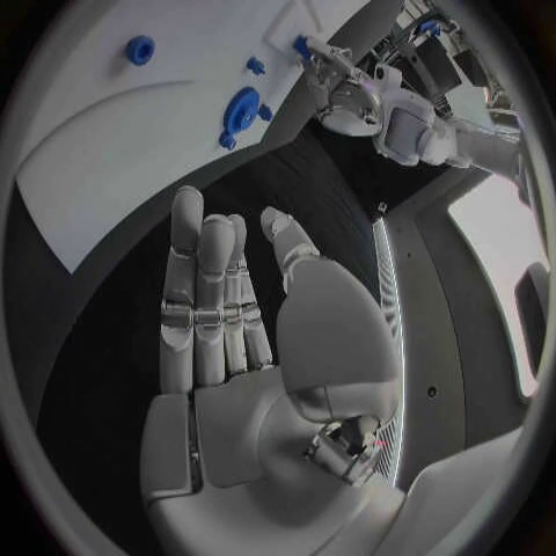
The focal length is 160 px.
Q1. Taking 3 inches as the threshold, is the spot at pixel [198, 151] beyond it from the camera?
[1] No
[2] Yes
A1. [2] Yes

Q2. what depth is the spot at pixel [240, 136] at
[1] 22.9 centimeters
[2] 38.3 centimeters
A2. [1] 22.9 centimeters

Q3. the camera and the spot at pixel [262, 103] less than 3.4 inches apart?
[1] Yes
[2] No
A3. [2] No

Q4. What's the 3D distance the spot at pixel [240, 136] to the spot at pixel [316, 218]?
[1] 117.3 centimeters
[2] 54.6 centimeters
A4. [1] 117.3 centimeters

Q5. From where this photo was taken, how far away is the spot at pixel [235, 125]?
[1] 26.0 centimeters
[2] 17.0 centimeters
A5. [2] 17.0 centimeters

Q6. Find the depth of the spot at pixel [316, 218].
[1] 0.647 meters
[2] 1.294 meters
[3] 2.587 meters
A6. [2] 1.294 meters

